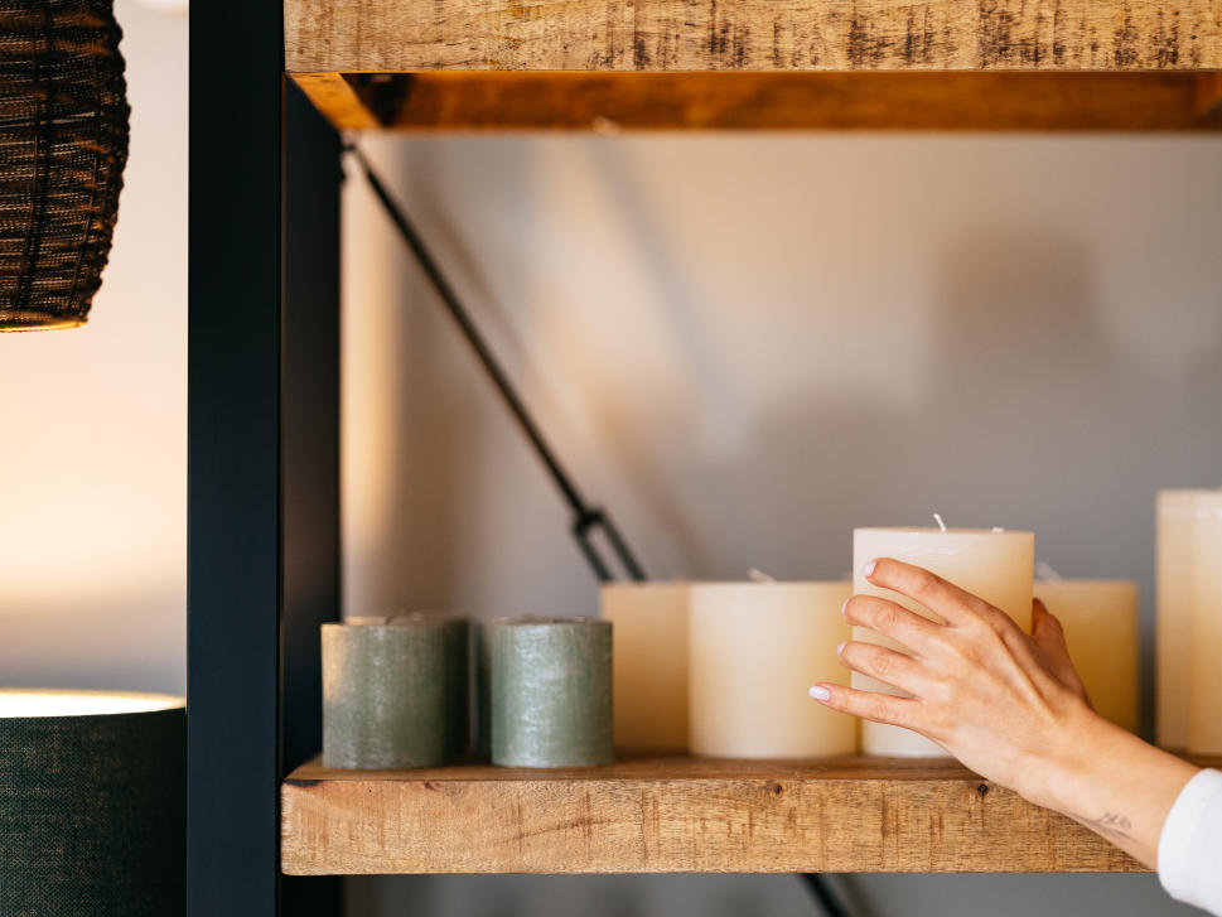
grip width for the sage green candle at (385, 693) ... 10 cm
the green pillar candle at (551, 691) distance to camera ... 120 cm
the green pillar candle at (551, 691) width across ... 8 cm
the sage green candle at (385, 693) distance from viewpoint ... 120 cm
